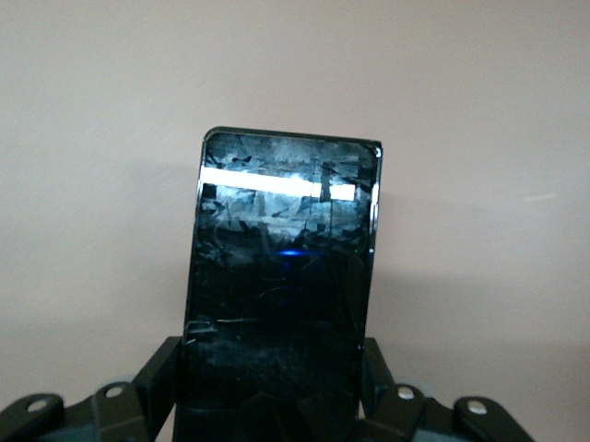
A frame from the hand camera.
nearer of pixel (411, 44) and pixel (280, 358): Pixel (280, 358)
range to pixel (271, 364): 0.139 meters
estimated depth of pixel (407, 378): 0.223 meters
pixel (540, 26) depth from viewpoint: 0.230 meters
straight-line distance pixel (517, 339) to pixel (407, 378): 0.077 meters
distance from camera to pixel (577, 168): 0.233 meters
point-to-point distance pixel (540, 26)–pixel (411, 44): 0.088 meters
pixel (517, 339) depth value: 0.230 meters
